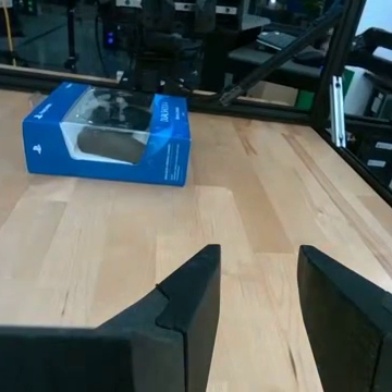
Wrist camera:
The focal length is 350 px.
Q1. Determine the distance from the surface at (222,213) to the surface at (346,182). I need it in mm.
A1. Approximately 231 mm.

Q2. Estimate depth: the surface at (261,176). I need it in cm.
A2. It's roughly 49.4 cm from the lens.

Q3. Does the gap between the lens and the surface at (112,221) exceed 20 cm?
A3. Yes.

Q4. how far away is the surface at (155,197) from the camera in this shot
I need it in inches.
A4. Looks like 16.2 in.

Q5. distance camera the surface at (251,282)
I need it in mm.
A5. It's about 307 mm away.

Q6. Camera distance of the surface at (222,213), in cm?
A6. It's 39.7 cm away.

